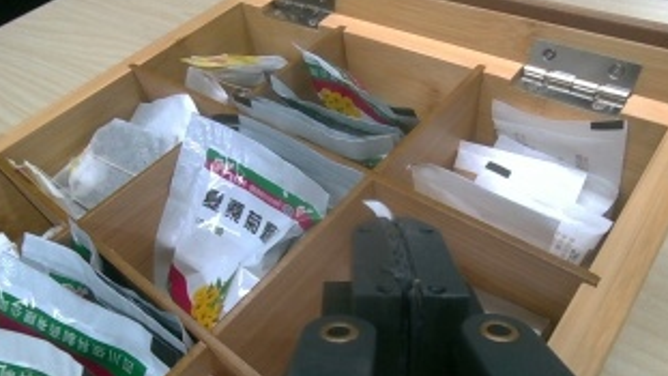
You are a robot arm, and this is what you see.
### In pixel coordinates with the origin at the top-left and y increasing downward, which has the smaller y value: the hinge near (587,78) or the white printed sachet near (41,312)?
the hinge

### After a horizontal flip of the picture, which one should I tell a viewer is the leftmost, the hinge or the white printed sachet near (41,312)?
the hinge

### From the camera's view, does putting your hand on the left side of the white printed sachet near (41,312) and pushing move the white printed sachet near (41,312) toward the hinge?
yes

### If pixel rows were numbered from the bottom of the photo upward, which of the white printed sachet near (41,312) or the hinge would sit on a higher-numbered row?
the hinge

